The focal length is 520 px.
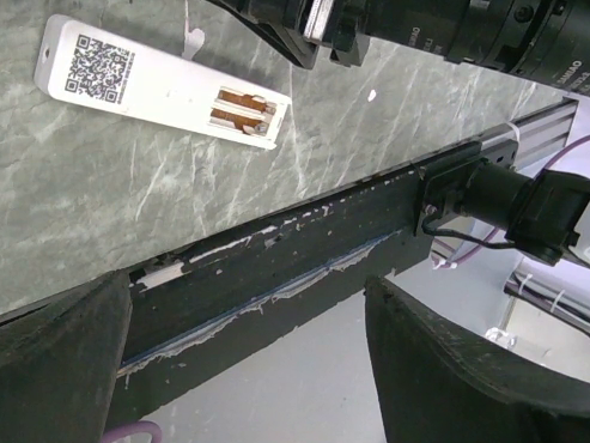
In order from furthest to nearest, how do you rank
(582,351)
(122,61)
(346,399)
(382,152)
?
(582,351), (346,399), (382,152), (122,61)

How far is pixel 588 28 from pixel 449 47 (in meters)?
0.044

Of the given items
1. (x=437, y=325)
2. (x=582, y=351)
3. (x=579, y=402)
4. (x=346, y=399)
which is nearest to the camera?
(x=579, y=402)

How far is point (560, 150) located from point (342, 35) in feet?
2.344

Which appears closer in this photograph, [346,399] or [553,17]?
[553,17]

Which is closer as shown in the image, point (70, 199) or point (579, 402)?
point (579, 402)

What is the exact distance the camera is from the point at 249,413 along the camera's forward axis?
0.473m

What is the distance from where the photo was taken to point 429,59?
0.451 metres

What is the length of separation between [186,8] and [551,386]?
0.257 meters

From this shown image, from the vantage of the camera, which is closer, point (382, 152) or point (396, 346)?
point (396, 346)

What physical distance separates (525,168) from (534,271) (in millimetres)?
229

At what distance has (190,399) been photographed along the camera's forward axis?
1.314 feet

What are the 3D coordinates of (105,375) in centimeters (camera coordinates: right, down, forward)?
(-4.7, 3.8, 12.5)

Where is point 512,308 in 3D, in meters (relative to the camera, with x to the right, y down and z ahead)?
(0.385, 0.154, 0.935)

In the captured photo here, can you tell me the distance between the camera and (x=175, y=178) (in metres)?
0.311

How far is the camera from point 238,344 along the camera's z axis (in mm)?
413

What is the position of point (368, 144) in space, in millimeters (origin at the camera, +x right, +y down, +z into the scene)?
(61, -65, 438)

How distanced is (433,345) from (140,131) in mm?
230

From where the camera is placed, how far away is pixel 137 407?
0.360 meters

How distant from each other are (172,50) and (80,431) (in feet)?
0.712

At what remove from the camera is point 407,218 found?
1.759 feet

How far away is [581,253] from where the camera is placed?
47.3 cm

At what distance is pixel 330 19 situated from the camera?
0.171m
